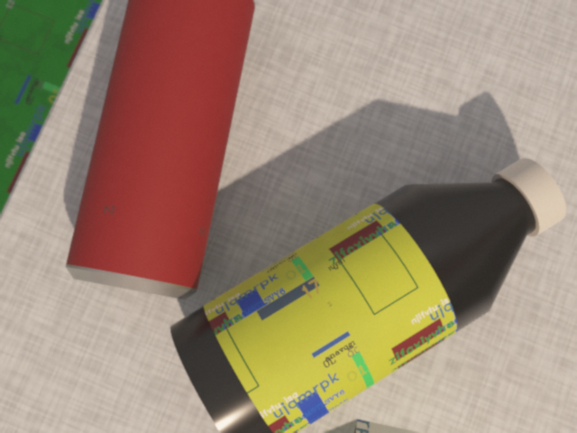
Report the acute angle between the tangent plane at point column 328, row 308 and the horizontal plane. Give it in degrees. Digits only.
10
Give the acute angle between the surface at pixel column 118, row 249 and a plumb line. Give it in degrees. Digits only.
87
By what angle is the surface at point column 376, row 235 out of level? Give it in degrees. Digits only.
37
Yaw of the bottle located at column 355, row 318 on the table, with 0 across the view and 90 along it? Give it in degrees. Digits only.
31
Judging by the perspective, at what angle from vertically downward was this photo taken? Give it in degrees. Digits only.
9
